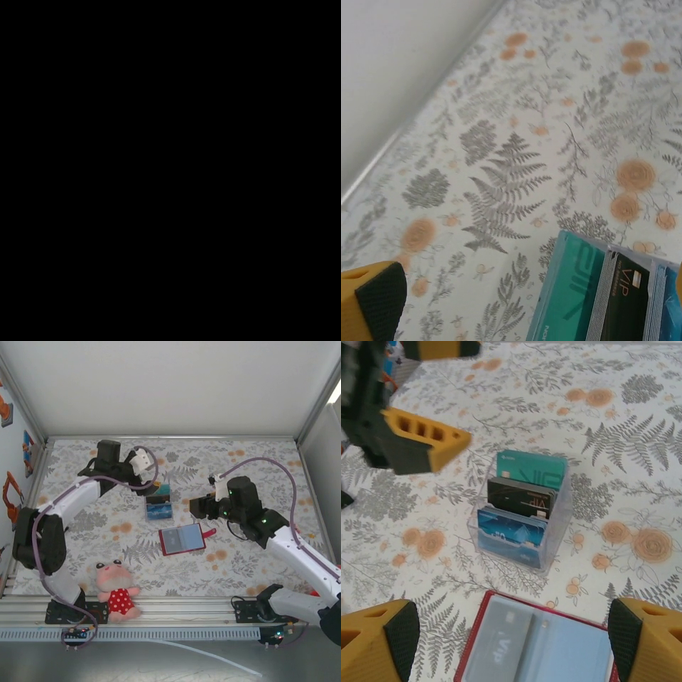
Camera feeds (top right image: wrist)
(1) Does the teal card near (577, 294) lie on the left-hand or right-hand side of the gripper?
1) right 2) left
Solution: 1) right
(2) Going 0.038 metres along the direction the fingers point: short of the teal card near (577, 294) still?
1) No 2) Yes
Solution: 2) Yes
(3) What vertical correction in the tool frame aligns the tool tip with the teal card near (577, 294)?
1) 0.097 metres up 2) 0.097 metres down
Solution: 2) 0.097 metres down
